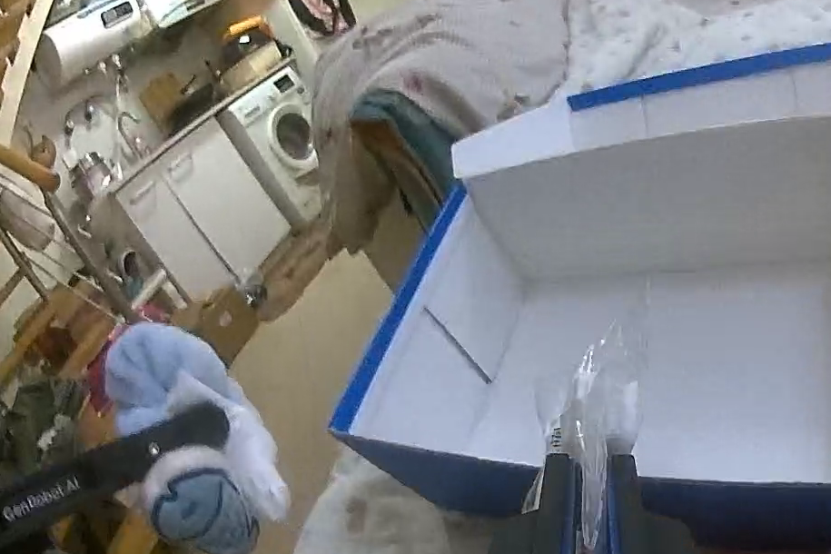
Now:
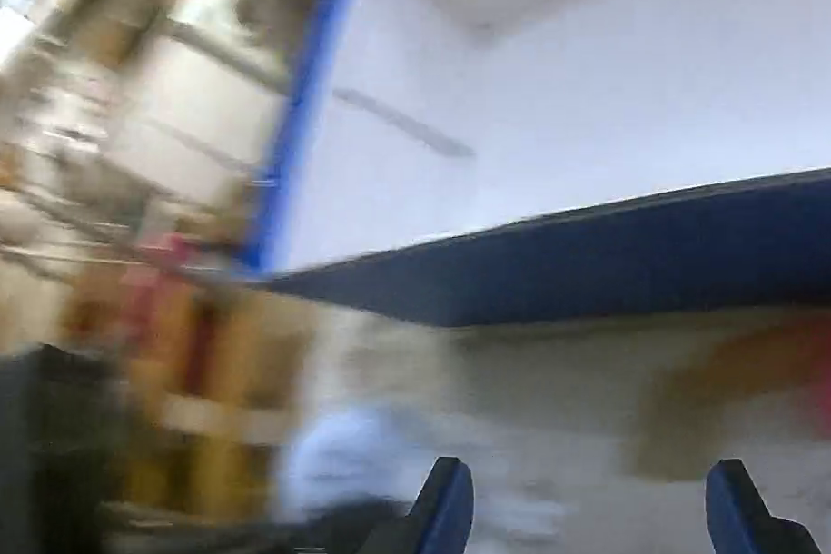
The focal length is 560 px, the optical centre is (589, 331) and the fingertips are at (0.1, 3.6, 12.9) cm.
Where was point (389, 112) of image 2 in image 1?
[448, 333]
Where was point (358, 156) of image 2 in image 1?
[425, 363]
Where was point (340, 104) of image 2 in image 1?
[422, 318]
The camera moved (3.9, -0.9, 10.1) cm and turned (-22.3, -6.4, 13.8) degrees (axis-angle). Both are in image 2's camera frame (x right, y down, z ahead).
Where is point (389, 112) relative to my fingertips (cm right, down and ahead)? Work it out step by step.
Match in image 1: (448, 333)
Lens distortion: too large to triangulate
Depth ≈ 27.9 cm
Right of the camera ≈ -11.1 cm
Down from the camera ≈ -12.2 cm
Offset = (right, down, depth) - fingertips = (-11.1, -12.2, 27.9) - (0.1, 3.6, 12.9) = (-11.2, -15.8, 15.0) cm
Is that point where the fingertips would close? no
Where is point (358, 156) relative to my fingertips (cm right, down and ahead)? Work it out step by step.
Match in image 1: (425, 363)
Lens distortion: too large to triangulate
Depth ≈ 26.2 cm
Right of the camera ≈ -12.0 cm
Down from the camera ≈ -9.1 cm
Offset = (right, down, depth) - fingertips = (-12.0, -9.1, 26.2) - (0.1, 3.6, 12.9) = (-12.1, -12.7, 13.3) cm
Is that point where the fingertips would close? no
